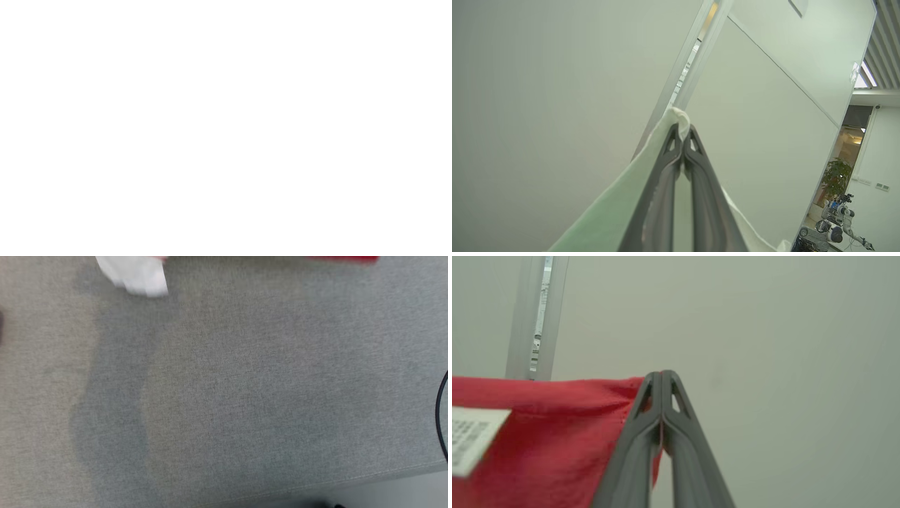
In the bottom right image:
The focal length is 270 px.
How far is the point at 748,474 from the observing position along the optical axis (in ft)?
1.697

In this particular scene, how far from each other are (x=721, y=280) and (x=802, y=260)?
167 millimetres

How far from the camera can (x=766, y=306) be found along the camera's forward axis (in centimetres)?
51.9

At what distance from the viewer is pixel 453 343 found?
1.506 ft

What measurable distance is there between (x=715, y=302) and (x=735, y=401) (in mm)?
192

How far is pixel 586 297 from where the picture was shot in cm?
48.6

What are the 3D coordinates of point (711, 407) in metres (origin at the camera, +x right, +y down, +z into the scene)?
(0.066, 0.046, 0.510)

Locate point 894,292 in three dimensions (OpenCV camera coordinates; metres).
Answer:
(0.440, -0.180, 0.544)

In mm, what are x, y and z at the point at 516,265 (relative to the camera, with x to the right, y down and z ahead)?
(-308, -224, 470)

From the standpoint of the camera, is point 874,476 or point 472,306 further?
point 874,476

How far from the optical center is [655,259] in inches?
19.60

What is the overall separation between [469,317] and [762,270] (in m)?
0.574

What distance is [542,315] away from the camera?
0.485 m

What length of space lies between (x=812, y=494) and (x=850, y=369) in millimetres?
246

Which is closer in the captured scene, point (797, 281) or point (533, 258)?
point (533, 258)

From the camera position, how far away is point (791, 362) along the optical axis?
52.6 centimetres

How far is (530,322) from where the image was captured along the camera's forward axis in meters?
0.480

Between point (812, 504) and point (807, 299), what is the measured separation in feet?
1.270

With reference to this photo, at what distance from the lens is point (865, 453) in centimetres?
54.0

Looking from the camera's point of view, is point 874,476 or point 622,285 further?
point 874,476

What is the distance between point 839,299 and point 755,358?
208mm
